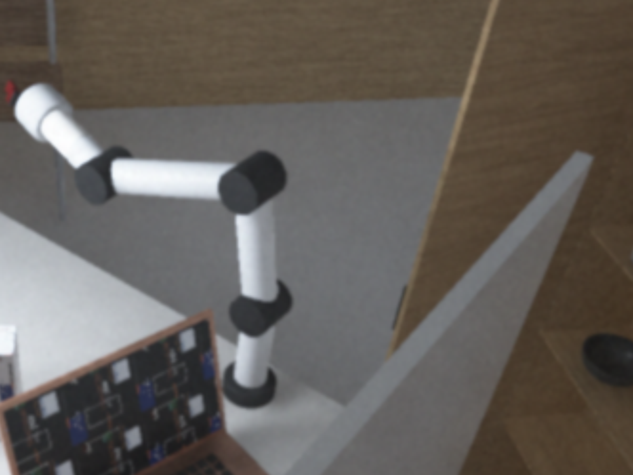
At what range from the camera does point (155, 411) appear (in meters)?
1.223

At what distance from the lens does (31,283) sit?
1.567 meters

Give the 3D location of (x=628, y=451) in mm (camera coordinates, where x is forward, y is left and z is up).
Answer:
(1817, -610, -430)

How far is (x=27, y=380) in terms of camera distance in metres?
1.366

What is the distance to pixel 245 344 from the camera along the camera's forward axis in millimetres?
1345

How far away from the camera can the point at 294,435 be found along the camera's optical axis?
4.498ft

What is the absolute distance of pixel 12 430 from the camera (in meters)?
1.055

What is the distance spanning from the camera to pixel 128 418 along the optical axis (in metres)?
1.191

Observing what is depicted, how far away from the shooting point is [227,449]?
51.53 inches

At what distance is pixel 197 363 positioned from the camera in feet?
4.127
